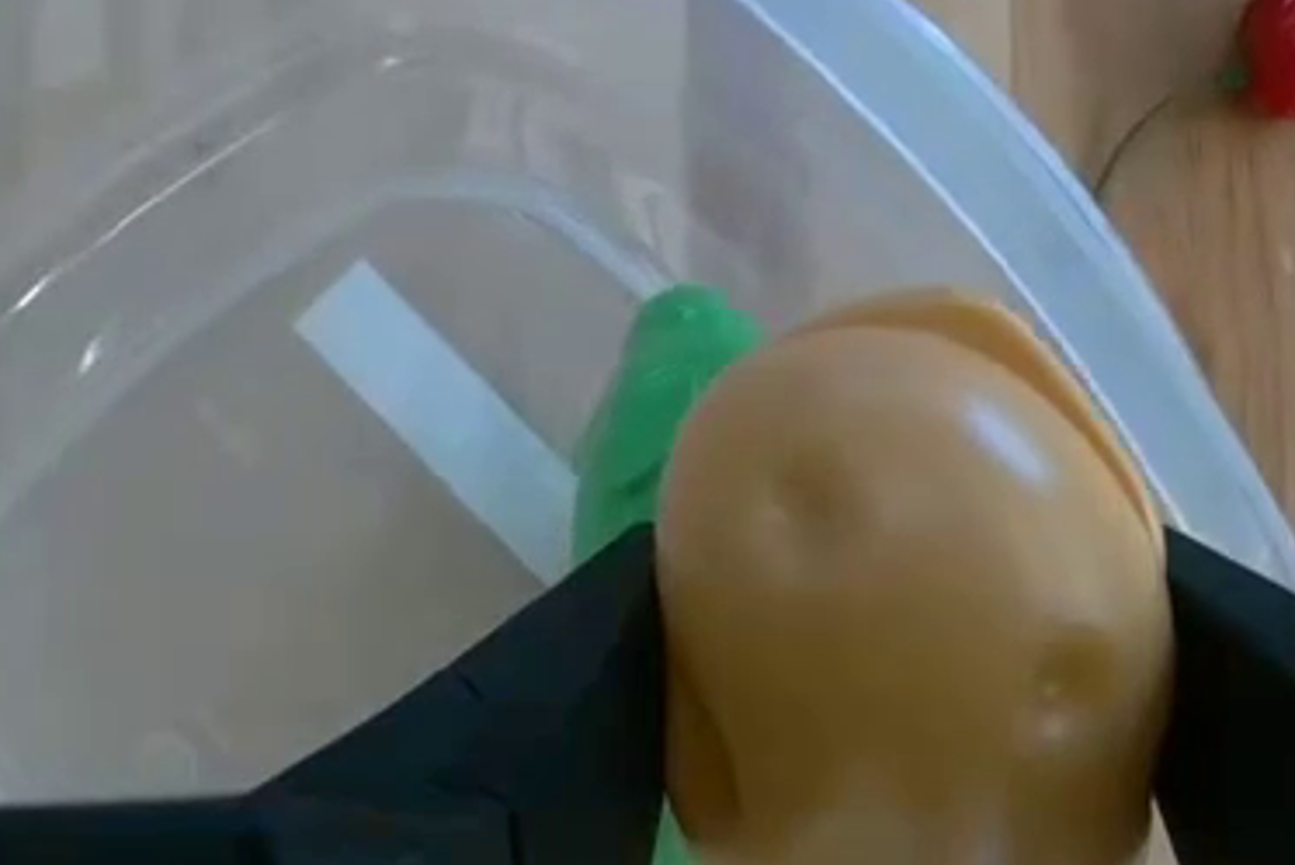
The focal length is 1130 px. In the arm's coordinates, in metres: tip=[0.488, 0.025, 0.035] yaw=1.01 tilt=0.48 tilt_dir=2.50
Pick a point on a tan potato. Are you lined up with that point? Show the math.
Tan potato: pixel (911, 536)
Where the gripper would land: (910, 575)
Gap right in the image ≈ -0.004 m
Gap up in the image ≈ 0.004 m
Image right, in the arm's axes = (cos(yaw), sin(yaw)) = (cos(1.01), sin(1.01)) = (0.532, 0.847)
Image up, in the arm's axes = (-sin(yaw), cos(yaw)) = (-0.847, 0.532)
Move = gap right × image right + gap up × image up = -0.004 × (0.532, 0.847) + 0.004 × (-0.847, 0.532) = (-0.006, -0.001) m
Target = tip + move = (0.488, 0.025) + (-0.006, -0.001) = (0.482, 0.024) m
Length of the move = √((-0.006)² + (-0.001)²) = 0.006 m
Lined up (within 0.02 m)? 0.006 < 0.02, so yes
